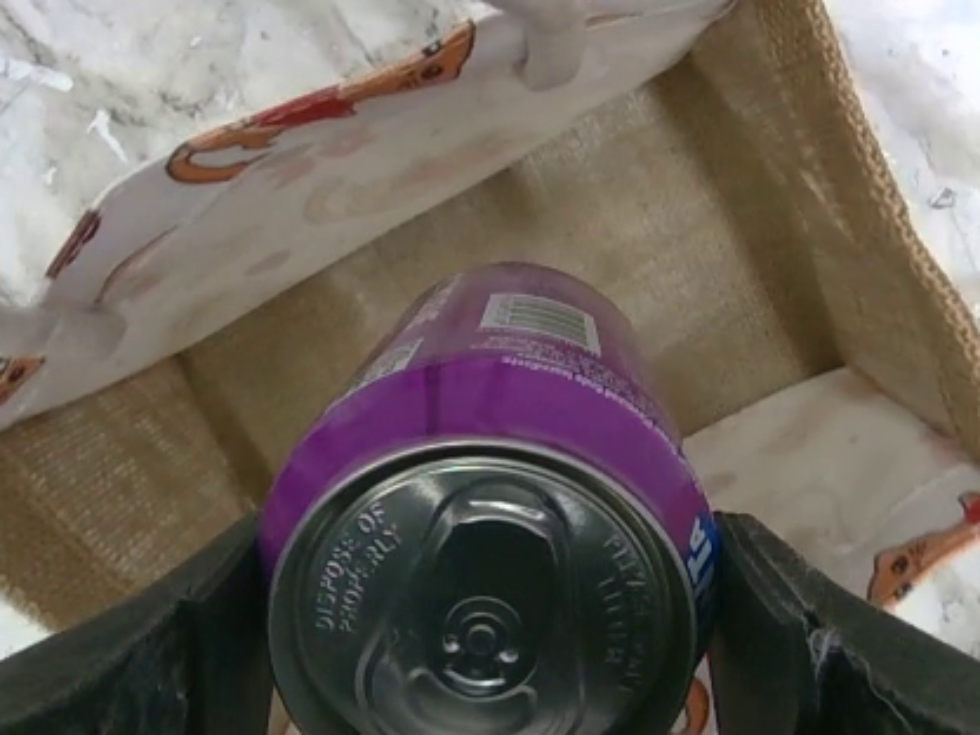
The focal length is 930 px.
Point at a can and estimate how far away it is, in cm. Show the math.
Pixel: (493, 547)
Endpoints: (272, 646), (689, 464)
Span in pixels = √((689 − 272)² + (646 − 464)²) = 455 px
True span ≈ 5.9 cm
Depth = focal length × true span ÷ span in pixels = 930 × 5.9 ÷ 455 = 12.1 cm
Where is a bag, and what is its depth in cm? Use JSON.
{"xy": [707, 177], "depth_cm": 31.3}
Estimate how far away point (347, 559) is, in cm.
11.3
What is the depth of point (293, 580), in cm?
11.5
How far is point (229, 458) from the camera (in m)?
0.336
